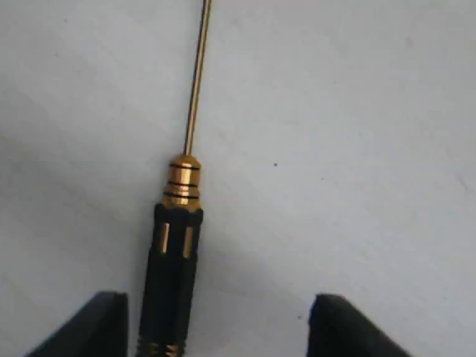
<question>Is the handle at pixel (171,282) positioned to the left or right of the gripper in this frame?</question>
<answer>left</answer>
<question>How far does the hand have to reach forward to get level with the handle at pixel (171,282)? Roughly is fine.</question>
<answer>8 centimeters</answer>
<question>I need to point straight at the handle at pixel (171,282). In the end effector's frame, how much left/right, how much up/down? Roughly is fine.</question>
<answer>left: 2 centimeters; down: 3 centimeters</answer>
